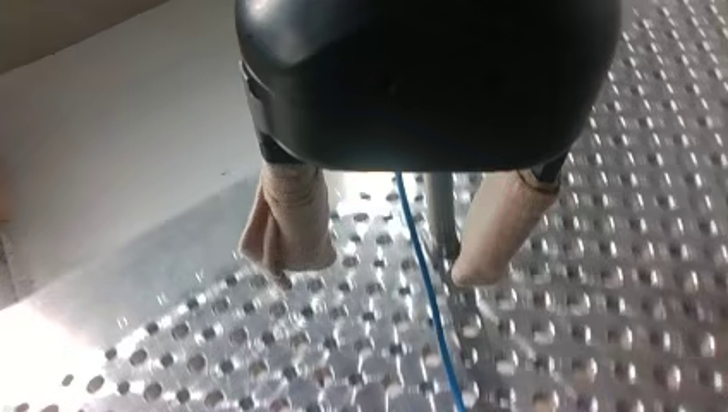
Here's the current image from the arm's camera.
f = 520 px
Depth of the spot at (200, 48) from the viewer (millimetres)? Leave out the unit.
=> 1835
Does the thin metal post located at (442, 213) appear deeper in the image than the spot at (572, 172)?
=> no
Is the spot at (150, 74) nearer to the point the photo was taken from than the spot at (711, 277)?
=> no
